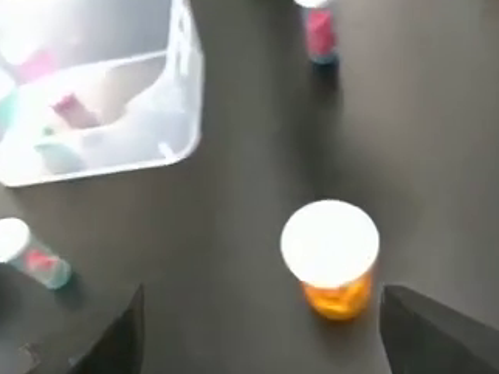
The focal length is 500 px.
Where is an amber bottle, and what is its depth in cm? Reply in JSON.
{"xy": [330, 256], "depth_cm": 24.1}
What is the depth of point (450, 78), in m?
0.35
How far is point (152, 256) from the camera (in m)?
0.34
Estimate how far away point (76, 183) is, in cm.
39.4
